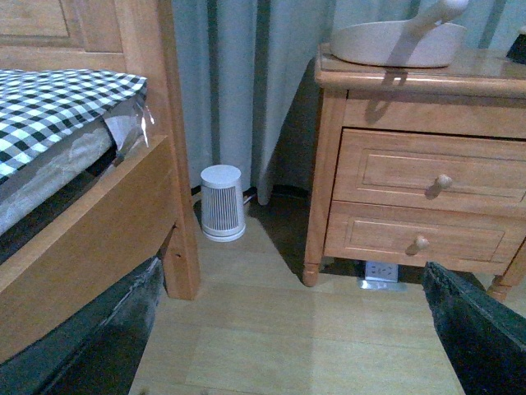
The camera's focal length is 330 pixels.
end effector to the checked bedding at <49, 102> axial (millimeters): 260
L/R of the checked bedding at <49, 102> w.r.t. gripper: left
